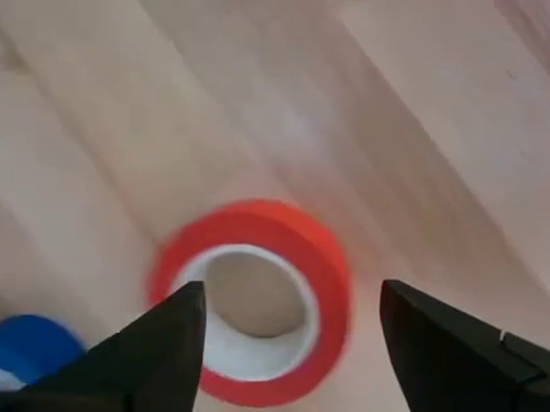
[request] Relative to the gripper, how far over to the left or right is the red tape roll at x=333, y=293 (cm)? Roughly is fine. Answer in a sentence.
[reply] Lining my fingers up with the red tape roll at x=333, y=293 takes a sideways move of 1 centimeter to the right.
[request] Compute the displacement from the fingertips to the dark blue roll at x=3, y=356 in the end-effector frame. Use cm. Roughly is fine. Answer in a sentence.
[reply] For the jaws to reach the dark blue roll at x=3, y=356, they need to travel 11 centimeters to the left, 4 centimeters down and 4 centimeters forward.
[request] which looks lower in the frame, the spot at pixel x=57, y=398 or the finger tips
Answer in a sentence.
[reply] In the frame, the spot at pixel x=57, y=398 appears lower than the finger tips.
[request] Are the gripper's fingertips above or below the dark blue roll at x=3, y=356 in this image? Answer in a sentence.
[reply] In the image, the gripper's fingertips are above the dark blue roll at x=3, y=356.
